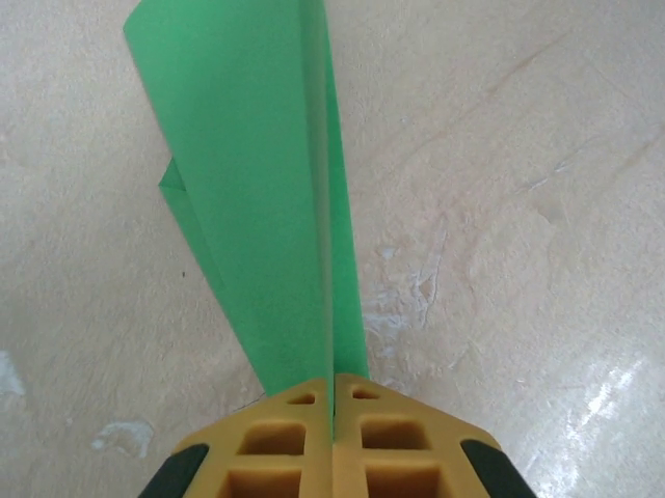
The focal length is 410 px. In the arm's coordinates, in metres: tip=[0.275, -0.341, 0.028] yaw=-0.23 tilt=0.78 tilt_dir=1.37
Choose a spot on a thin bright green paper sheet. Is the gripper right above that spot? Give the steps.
Thin bright green paper sheet: pixel (239, 78)
Where the gripper would land: (333, 393)
Offset right in the image ≈ -0.030 m
Offset up in the image ≈ 0.093 m
Image right, in the arm's axes = (cos(yaw), sin(yaw)) = (cos(-0.23), sin(-0.23)) = (0.974, -0.228)
Image up, in the arm's axes = (-sin(yaw), cos(yaw)) = (0.228, 0.974)
Move = offset right × image right + offset up × image up = -0.030 × (0.974, -0.228) + 0.093 × (0.228, 0.974) = (-0.008, 0.097) m
New position = tip + move = (0.275, -0.341) + (-0.008, 0.097) = (0.267, -0.244) m
Distance to move = √((-0.008)² + 0.097²) = 0.097 m
Lined up (within 0.02 m)? 0.097 ≥ 0.02, so no
